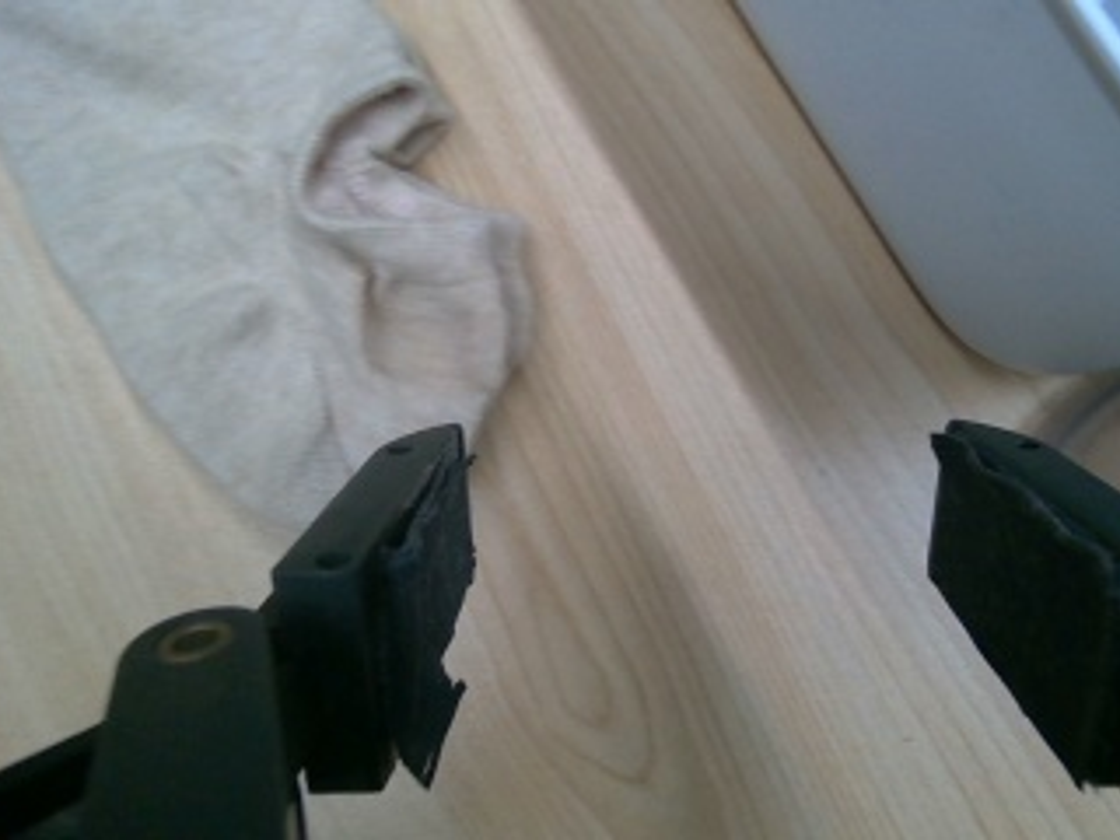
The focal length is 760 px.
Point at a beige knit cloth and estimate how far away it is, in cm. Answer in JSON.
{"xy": [299, 288], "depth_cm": 16.0}
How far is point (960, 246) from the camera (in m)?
0.143
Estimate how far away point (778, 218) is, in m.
0.173
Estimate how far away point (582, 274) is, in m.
0.167
